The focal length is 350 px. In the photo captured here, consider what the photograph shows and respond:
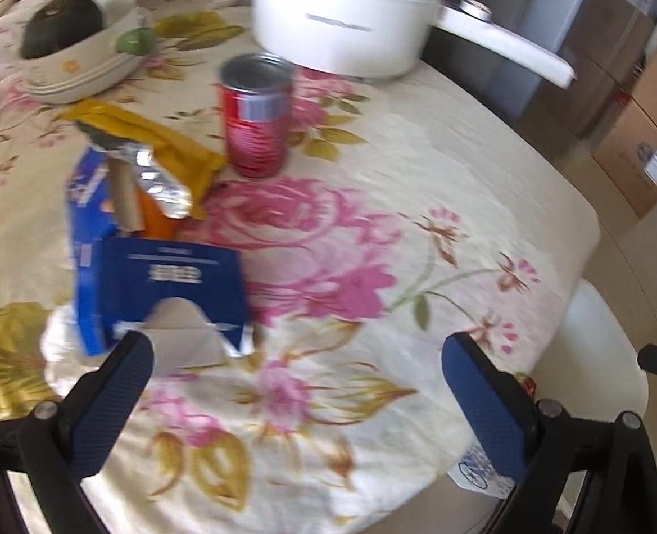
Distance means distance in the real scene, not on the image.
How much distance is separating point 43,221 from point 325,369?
0.240 metres

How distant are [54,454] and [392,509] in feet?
0.625

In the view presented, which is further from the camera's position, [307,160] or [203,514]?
[307,160]

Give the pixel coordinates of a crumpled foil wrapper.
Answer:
(160,183)

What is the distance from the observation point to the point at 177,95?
28.6 cm

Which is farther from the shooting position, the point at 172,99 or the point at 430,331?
the point at 172,99

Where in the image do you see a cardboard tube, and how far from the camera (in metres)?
(126, 200), 0.180 metres

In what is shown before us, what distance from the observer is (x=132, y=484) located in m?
0.144

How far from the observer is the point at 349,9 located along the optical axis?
0.256 meters

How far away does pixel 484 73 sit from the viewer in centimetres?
45.6

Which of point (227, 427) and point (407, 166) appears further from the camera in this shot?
point (407, 166)

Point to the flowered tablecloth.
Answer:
[368,290]

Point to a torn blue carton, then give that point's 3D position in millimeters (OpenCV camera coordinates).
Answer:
(166,290), at (-86, 14, 169)

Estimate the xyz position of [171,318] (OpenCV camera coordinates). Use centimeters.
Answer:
(-8.2, 2.9, 16.8)

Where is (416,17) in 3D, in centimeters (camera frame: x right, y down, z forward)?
(9.8, -25.2, 28.0)

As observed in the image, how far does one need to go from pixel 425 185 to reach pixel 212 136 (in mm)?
188

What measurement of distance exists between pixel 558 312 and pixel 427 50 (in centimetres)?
51.1

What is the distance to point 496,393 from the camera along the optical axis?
0.079 m

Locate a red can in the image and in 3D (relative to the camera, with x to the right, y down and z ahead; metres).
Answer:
[255, 116], at (-0.044, -0.093, 0.195)

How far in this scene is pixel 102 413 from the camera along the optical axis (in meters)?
0.069

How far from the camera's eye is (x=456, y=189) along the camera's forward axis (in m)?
0.287

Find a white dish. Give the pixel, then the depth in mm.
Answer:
(87, 54), 220 mm

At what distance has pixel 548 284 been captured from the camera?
25.5cm
